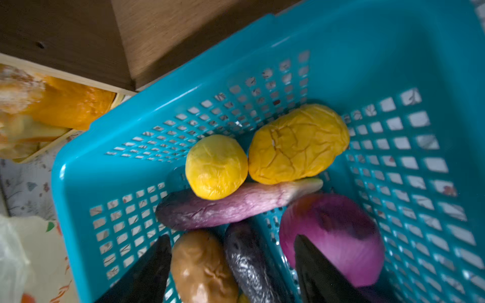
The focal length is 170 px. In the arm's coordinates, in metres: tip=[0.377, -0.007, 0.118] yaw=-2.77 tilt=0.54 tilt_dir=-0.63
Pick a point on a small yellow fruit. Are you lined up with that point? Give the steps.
Small yellow fruit: pixel (216, 165)
Spot straight below the gripper: (255, 202)
Offset right in the picture ≈ -0.025 m
Offset up in the picture ≈ 0.037 m
Picture right, in the arm's axes = (cos(yaw), sin(yaw)) = (cos(-2.77), sin(-2.77)) = (-0.932, -0.363)
Picture up, in the arm's axes = (-sin(yaw), cos(yaw)) = (0.363, -0.932)
Move = offset right * picture right + offset up * picture up = -0.025 * (-0.932, -0.363) + 0.037 * (0.363, -0.932) = (0.037, -0.025) m
New position = tip + move = (0.377, -0.007) + (0.037, -0.025) = (0.414, -0.032) m
Distance to move = sqrt(0.037^2 + (-0.025)^2) = 0.045 m
Lined up (within 0.02 m)? 0.045 >= 0.02, so no
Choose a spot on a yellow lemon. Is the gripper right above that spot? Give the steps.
Yellow lemon: pixel (297, 145)
Spot straight below the gripper: (255, 202)
Offset right in the picture ≈ 0.036 m
Offset up in the picture ≈ 0.051 m
Picture right, in the arm's axes = (cos(yaw), sin(yaw)) = (cos(-2.77), sin(-2.77)) = (-0.932, -0.363)
Picture up, in the arm's axes = (-sin(yaw), cos(yaw)) = (0.363, -0.932)
Move = offset right * picture right + offset up * picture up = 0.036 * (-0.932, -0.363) + 0.051 * (0.363, -0.932) = (-0.015, -0.061) m
New position = tip + move = (0.377, -0.007) + (-0.015, -0.061) = (0.362, -0.068) m
Distance to move = sqrt((-0.015)^2 + (-0.061)^2) = 0.063 m
Lined up (within 0.02 m)? 0.063 >= 0.02, so no
